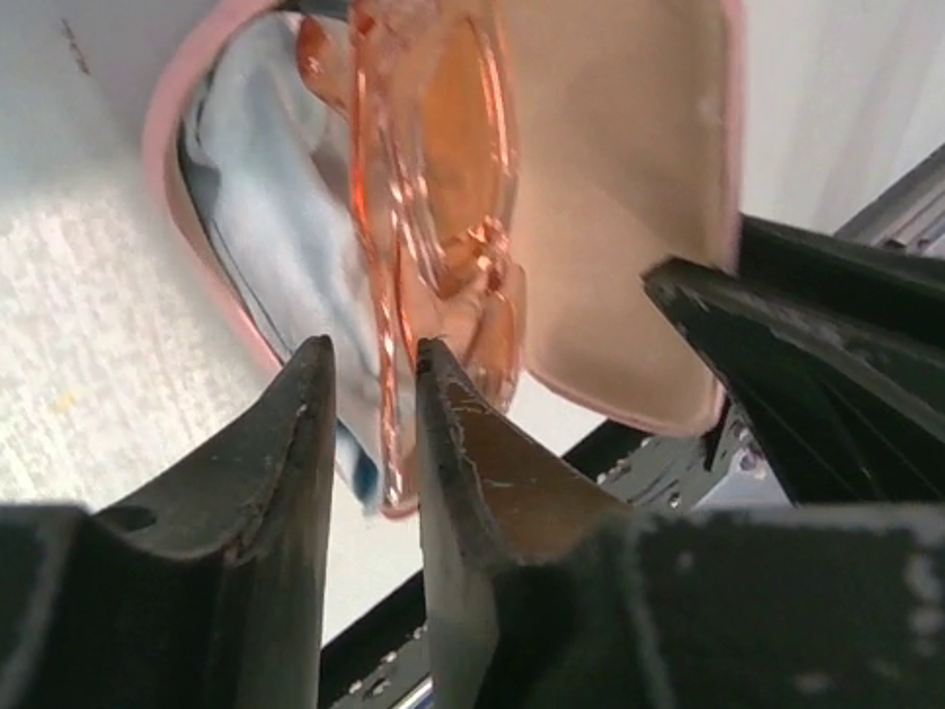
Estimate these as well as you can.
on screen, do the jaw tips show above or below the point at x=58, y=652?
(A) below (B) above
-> B
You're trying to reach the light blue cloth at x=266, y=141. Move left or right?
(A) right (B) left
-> B
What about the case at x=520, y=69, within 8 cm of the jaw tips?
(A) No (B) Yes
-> B
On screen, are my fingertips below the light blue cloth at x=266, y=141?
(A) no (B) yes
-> B
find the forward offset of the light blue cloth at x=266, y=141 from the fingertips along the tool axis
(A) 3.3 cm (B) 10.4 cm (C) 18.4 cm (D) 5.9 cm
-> A
